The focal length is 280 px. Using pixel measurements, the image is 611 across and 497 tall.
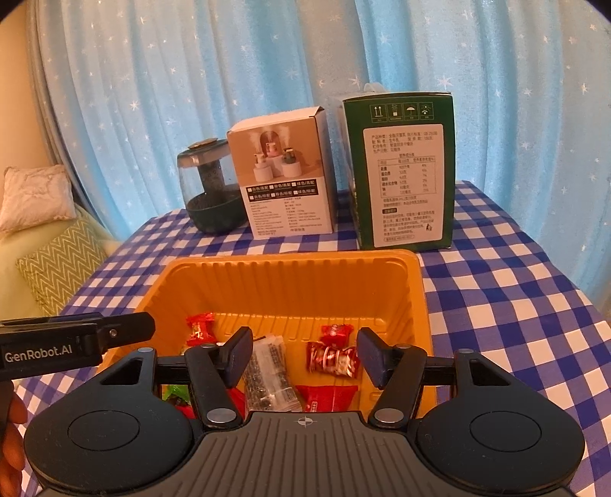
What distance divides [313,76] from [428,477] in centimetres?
61.3

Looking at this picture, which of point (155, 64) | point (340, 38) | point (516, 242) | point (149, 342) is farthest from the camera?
point (155, 64)

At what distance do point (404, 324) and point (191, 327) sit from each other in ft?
0.738

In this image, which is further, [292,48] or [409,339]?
[292,48]

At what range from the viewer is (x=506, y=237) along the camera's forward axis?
34.5 centimetres

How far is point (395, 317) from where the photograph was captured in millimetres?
244

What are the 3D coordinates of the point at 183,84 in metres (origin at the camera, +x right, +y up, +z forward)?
(-0.345, 0.513, 0.644)

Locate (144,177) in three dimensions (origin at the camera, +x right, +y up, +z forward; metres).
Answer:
(-0.582, 0.316, 0.889)

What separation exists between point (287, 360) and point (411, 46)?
614 millimetres

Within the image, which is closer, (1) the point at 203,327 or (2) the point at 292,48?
(1) the point at 203,327

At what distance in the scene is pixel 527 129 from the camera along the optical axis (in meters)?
0.437

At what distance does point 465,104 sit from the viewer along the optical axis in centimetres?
44.7

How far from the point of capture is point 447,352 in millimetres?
232

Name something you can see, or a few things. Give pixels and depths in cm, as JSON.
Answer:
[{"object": "red-and-white candy", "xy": [331, 358], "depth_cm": 23.3}]

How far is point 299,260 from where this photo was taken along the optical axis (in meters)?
0.271

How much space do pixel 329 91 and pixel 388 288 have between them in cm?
43.1

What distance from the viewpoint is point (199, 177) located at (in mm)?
474

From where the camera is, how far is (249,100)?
0.627 m
